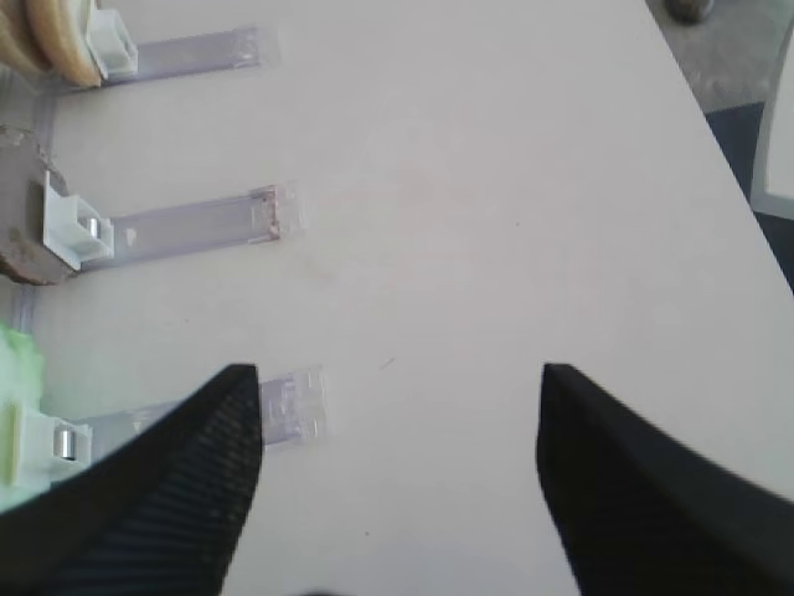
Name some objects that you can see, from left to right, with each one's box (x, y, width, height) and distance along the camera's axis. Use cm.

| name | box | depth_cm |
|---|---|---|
| beige round object | [0, 0, 50, 76] | 37.5 |
| light green object | [0, 323, 43, 189] | 29.5 |
| white plastic clip | [10, 404, 83, 88] | 28.4 |
| beige round object | [26, 0, 76, 87] | 37.0 |
| white plastic clip | [43, 171, 71, 100] | 34.1 |
| white plastic clip | [86, 0, 52, 79] | 42.2 |

